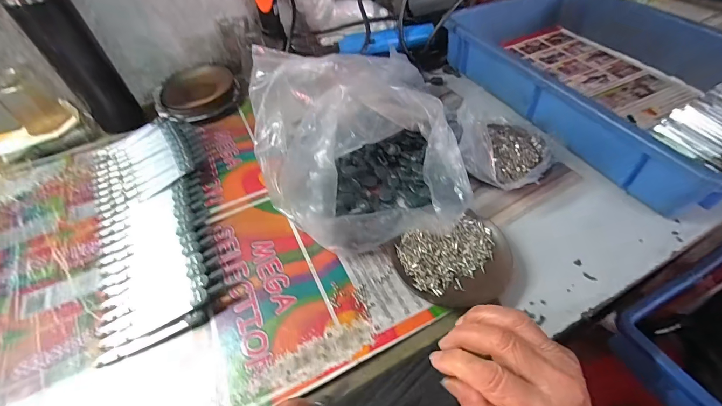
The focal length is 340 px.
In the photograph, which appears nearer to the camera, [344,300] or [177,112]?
[344,300]

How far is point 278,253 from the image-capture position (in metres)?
0.36

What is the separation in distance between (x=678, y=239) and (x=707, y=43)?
36.6 cm

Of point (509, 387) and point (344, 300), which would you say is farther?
point (344, 300)

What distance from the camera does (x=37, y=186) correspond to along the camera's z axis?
45.4 cm

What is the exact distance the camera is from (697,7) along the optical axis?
0.71 metres

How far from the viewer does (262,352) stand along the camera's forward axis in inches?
11.63

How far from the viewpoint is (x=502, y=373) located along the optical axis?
0.20 m

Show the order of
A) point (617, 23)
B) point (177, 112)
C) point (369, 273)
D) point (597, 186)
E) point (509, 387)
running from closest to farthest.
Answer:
point (509, 387), point (369, 273), point (597, 186), point (177, 112), point (617, 23)

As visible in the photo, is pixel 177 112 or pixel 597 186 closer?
pixel 597 186

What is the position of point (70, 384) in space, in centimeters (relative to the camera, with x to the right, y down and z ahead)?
(-25.3, 15.8, 29.3)

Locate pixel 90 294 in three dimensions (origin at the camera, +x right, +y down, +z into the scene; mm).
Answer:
(-277, 94, 345)

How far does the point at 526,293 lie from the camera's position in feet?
1.05

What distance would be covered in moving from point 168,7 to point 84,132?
229 millimetres

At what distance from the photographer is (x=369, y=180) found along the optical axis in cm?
41.2

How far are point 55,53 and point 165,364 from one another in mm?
419

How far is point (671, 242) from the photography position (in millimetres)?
346

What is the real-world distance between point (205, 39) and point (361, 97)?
1.054 ft

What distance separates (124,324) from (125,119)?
342 mm

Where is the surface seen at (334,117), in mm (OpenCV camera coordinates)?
(-30, -97, 381)

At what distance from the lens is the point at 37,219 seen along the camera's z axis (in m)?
0.42

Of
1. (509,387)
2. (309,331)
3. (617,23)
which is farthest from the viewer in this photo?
(617,23)

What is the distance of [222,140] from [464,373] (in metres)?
0.44
